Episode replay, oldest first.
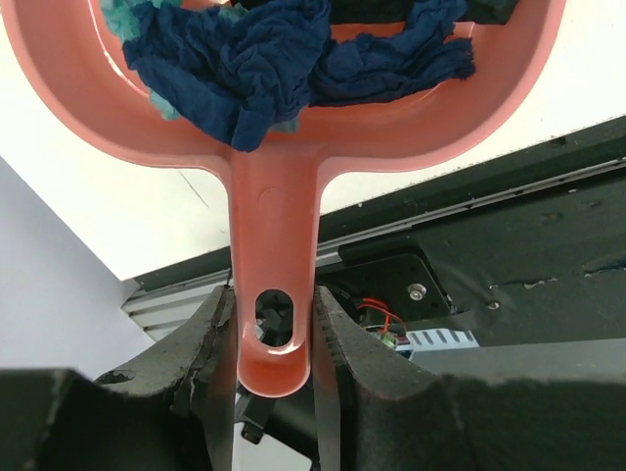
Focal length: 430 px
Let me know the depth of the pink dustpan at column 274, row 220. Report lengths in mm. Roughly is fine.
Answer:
121 millimeters
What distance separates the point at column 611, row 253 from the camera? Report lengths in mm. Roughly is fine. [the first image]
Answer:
271 millimeters
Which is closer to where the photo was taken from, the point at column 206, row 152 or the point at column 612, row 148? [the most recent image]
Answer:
The point at column 206, row 152
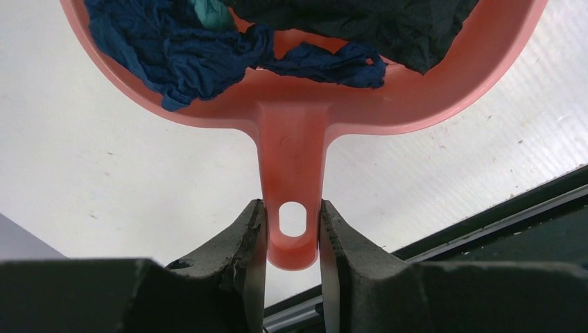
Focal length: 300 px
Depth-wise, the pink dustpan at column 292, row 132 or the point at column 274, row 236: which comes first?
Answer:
The pink dustpan at column 292, row 132
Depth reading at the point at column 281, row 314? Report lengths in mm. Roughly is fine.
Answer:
417 millimeters
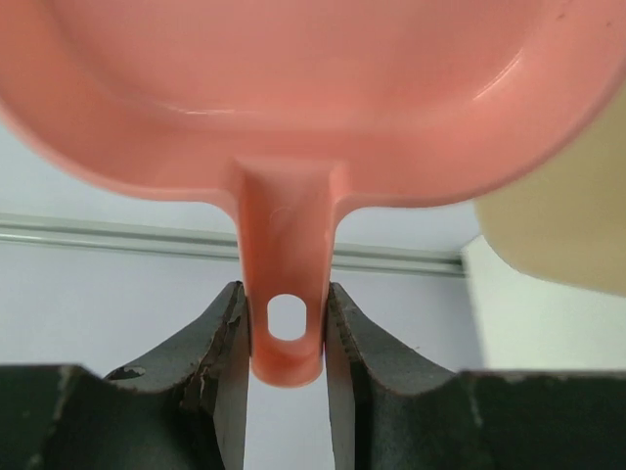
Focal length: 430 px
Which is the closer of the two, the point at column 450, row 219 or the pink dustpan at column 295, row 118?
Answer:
The pink dustpan at column 295, row 118
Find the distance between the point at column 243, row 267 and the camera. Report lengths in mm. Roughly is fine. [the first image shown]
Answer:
126 millimeters
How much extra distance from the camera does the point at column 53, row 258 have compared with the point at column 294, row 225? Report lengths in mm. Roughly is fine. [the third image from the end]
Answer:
366 millimeters
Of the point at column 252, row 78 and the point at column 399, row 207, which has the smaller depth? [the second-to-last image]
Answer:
The point at column 252, row 78
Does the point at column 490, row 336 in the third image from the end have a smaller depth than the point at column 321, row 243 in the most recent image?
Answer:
No
